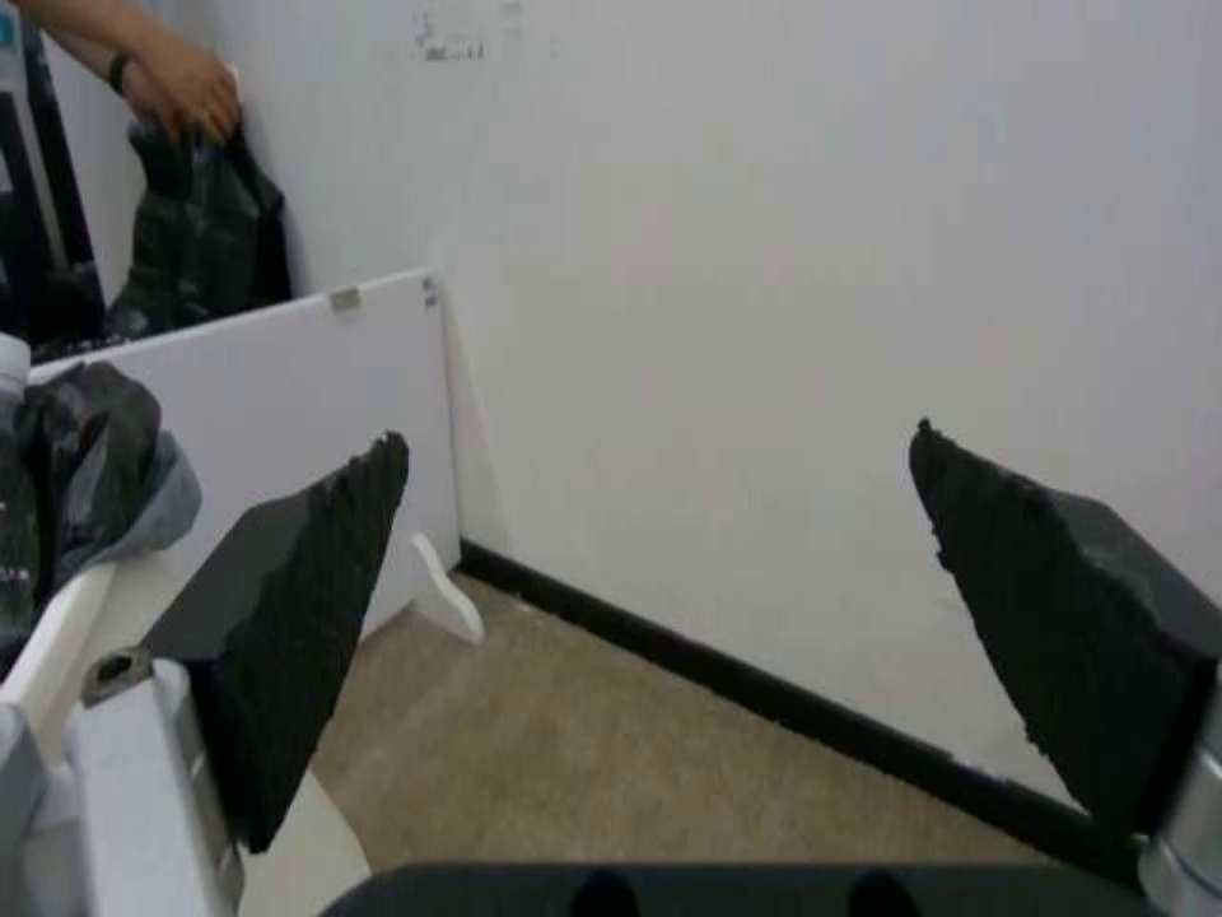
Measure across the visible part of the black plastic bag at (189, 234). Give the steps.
Physical span ~ 27.8 cm
Opposite edges: (133, 229), (284, 244)
Apparent span = sqrt((284 - 133)**2 + (244 - 229)**2) = 152 px
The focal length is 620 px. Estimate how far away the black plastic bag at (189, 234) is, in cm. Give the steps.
Depth = focal length * physical span / apparent span = 620 * 27.8 / 152 = 113.4 cm
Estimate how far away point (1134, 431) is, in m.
0.593
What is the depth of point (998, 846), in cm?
72.9
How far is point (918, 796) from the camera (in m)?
0.795
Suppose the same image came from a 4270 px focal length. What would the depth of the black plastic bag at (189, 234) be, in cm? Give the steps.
Depth = focal length * physical span / apparent span = 4270 * 27.8 / 152 = 781.0 cm
